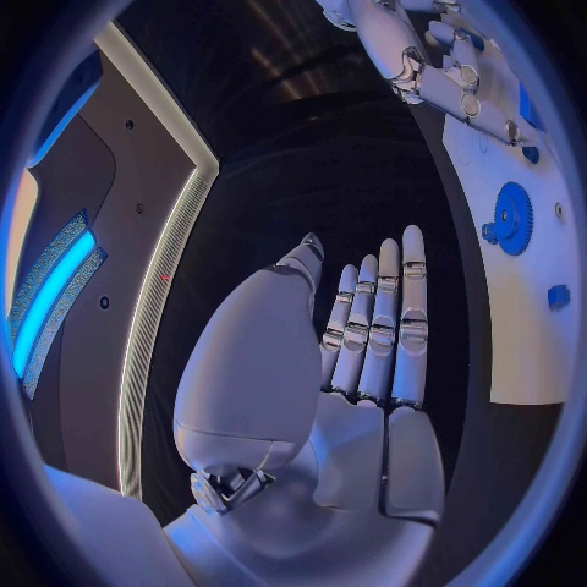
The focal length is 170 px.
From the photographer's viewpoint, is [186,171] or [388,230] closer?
[388,230]

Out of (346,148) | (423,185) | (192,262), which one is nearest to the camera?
(423,185)

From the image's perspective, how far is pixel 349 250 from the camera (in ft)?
2.224

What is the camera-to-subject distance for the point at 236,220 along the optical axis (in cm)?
102.7

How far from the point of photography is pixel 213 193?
1.315m

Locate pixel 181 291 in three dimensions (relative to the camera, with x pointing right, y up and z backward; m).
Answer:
(-0.836, 0.015, -1.050)

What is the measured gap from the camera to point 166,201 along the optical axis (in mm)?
1090

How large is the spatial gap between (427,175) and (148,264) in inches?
75.61

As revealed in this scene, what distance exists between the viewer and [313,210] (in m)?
0.812

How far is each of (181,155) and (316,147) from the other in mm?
1269

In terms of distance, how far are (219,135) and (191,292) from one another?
1.302 m

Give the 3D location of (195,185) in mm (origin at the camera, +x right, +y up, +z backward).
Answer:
(-951, 827, -1275)

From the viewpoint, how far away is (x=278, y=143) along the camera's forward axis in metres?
1.158

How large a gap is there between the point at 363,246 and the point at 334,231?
0.149 metres

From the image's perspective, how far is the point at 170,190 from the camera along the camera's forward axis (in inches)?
43.69

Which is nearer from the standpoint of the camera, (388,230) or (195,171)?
(388,230)

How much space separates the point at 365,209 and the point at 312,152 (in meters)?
0.571

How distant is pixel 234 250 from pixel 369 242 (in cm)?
74.4

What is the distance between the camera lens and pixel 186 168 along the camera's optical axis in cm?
120.9

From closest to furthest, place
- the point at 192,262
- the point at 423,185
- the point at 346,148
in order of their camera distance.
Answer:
the point at 423,185 < the point at 346,148 < the point at 192,262

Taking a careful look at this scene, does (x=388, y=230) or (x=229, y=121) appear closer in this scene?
(x=388, y=230)

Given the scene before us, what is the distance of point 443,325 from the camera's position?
411 millimetres

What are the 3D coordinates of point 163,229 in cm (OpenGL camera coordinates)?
(-110.1, 43.3, -108.1)
